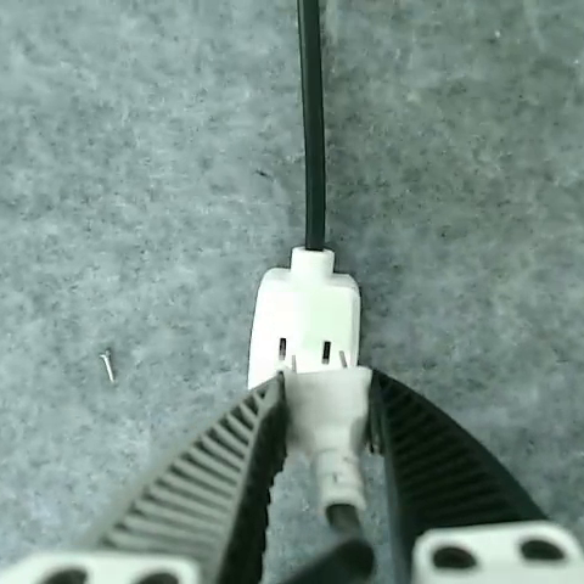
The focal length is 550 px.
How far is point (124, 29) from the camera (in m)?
0.142
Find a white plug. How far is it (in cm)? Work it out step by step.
Position in the image: (307, 313)
Edge pixels: (254, 317), (359, 322)
Size in pixels = √((359 - 254)² + (322 - 317)²) = 105 px
Real size ≈ 2.8 cm
Distance = focal length × real size / size in pixels = 550 × 2.8 / 105 = 14.7 cm
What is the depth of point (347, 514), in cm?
9.9
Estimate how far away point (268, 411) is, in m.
0.111
